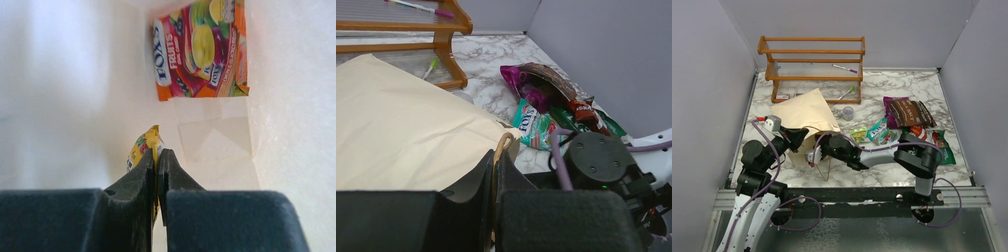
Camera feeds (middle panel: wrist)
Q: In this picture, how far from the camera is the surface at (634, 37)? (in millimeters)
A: 702 mm
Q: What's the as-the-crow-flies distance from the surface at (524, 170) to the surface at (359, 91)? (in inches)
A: 14.0 in
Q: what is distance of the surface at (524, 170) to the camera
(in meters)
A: 0.493 m
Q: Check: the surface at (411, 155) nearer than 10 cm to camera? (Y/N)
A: N
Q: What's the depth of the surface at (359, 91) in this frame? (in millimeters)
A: 257 mm
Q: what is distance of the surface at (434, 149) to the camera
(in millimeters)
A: 210 mm
